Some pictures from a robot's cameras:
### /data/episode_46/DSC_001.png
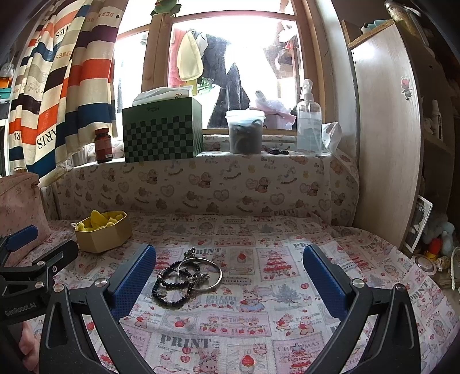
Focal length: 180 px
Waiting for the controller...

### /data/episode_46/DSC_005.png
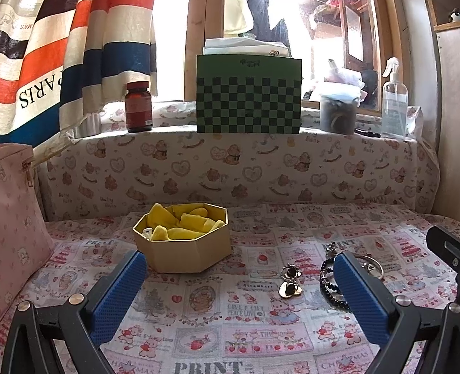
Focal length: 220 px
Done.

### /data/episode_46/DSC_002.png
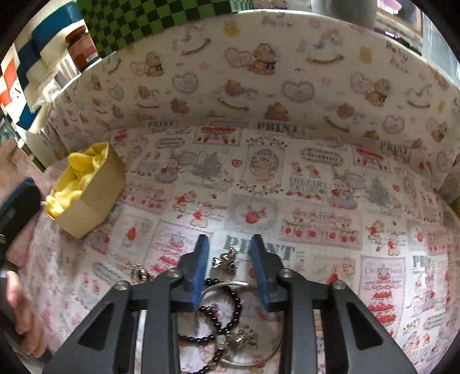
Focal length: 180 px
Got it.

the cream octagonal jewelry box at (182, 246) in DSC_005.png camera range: 0.218 meters
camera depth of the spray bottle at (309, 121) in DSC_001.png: 0.399 meters
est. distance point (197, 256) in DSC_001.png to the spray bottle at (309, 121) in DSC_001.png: 0.411 meters
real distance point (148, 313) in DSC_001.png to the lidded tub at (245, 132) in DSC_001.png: 0.383 meters
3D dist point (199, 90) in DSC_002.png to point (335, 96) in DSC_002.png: 0.157 meters
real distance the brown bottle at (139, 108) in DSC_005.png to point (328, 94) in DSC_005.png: 0.375 meters
